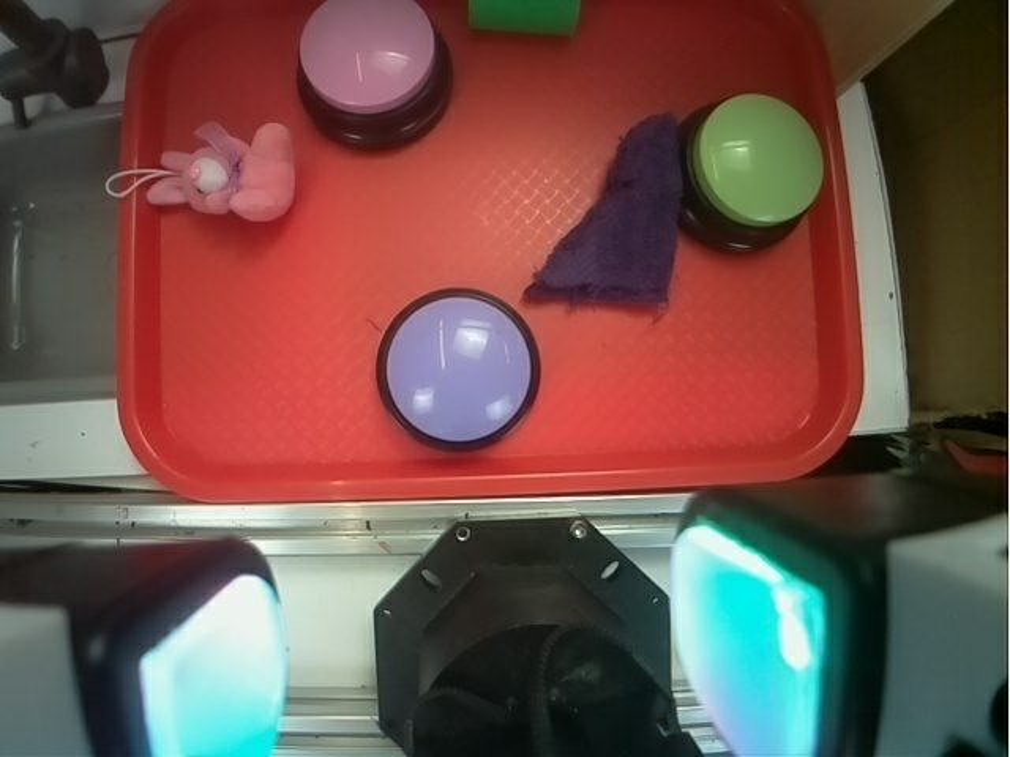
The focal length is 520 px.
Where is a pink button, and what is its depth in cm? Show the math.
Pixel: (371, 65)
Endpoints: (300, 57), (434, 57)
Span in the image = 434 − 300 = 134 px
Real span ≈ 7.3 cm
Distance from the camera = focal length × real span / span in the image = 520 × 7.3 / 134 = 28.3 cm
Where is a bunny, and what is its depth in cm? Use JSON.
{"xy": [237, 172], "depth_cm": 27.7}
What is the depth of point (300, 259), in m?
0.297
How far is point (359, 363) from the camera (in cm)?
29.5
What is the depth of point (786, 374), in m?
0.302
